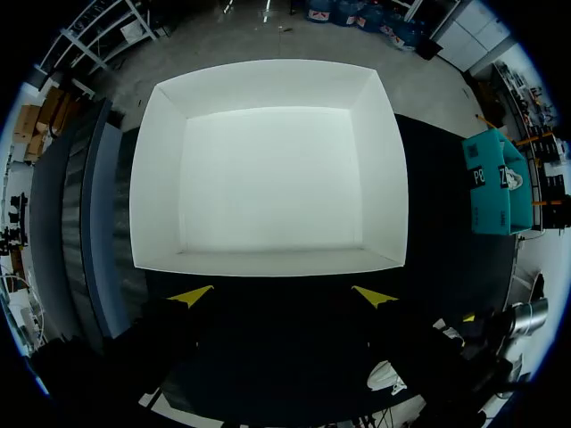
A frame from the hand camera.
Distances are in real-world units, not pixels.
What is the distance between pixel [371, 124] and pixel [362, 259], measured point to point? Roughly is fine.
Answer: Roughly 23 centimetres
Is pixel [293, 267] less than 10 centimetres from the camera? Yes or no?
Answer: No
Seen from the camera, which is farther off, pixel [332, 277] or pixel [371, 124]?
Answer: Pixel [332, 277]
